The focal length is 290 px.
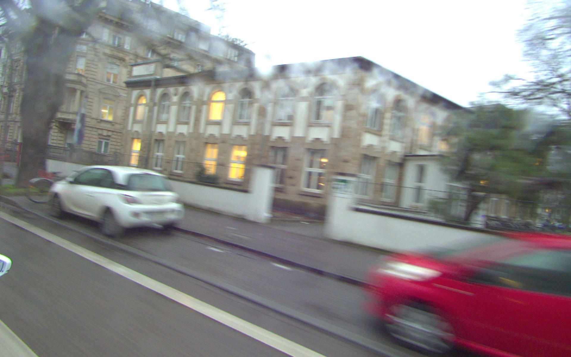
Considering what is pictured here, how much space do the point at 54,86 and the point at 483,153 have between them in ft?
50.5

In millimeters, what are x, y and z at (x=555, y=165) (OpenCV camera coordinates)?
(9547, -716, 10438)

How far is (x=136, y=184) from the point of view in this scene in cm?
666

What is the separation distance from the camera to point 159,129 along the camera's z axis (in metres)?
22.9

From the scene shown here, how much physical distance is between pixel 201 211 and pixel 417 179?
12155 millimetres

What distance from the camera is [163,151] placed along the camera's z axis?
2356 cm

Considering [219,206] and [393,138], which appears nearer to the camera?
[219,206]

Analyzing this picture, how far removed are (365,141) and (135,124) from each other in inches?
758

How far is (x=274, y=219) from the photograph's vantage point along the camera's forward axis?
10.9 meters

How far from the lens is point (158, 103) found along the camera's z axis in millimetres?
23062

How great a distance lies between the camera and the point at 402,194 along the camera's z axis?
678 inches

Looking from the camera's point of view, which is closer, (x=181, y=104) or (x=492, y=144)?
(x=492, y=144)

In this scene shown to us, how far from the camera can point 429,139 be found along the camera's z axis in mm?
18759

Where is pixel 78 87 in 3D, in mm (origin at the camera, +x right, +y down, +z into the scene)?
(-21336, -9762, 30107)

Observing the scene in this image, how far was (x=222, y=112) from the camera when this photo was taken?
19.6 m

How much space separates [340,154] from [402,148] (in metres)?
4.54

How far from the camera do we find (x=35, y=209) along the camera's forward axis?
8.16 meters

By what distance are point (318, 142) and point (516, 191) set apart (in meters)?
9.28

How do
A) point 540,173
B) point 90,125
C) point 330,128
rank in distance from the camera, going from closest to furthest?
point 540,173 < point 330,128 < point 90,125

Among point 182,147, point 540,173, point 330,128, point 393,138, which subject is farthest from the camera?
point 182,147

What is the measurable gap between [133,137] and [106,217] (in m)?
20.5

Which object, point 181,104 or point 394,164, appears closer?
point 394,164

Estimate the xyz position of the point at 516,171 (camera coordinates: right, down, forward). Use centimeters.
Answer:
(669, -43, 856)
